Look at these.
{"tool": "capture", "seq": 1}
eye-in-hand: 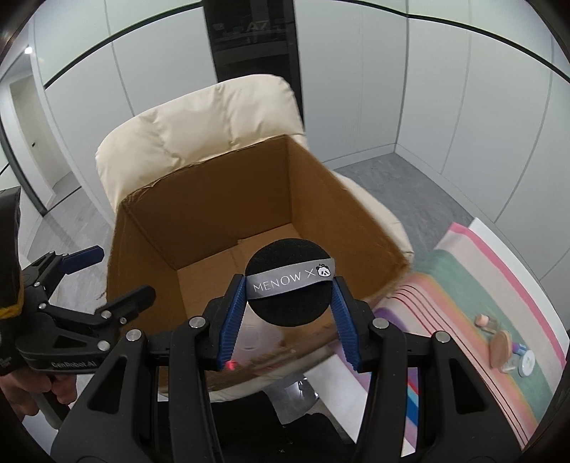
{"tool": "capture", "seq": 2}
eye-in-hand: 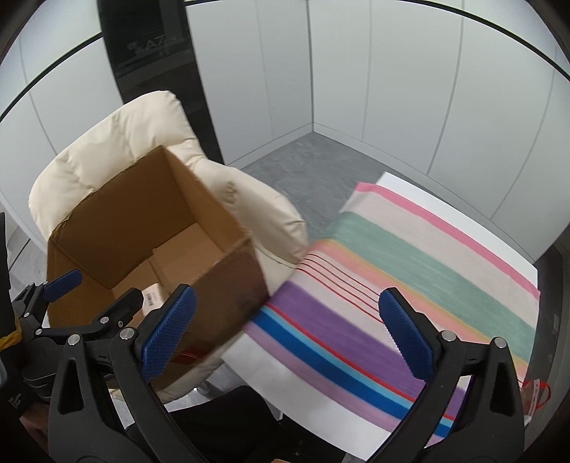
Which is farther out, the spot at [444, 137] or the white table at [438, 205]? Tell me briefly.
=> Farther: the spot at [444, 137]
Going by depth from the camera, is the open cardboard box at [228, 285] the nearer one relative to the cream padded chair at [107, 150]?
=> yes
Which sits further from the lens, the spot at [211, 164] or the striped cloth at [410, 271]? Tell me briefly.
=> That would be the spot at [211, 164].
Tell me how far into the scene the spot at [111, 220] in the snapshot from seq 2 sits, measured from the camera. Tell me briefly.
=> 31.8 centimeters, roughly.
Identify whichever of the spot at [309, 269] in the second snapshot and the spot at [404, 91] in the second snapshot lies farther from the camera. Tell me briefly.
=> Probably the spot at [404, 91] in the second snapshot.
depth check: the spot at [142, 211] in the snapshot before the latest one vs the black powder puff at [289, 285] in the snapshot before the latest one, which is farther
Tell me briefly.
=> the spot at [142, 211] in the snapshot before the latest one
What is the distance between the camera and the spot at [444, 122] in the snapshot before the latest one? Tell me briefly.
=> 91.2 centimeters or so.
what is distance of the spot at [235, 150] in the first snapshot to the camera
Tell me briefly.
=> Depth: 31.5 centimeters.
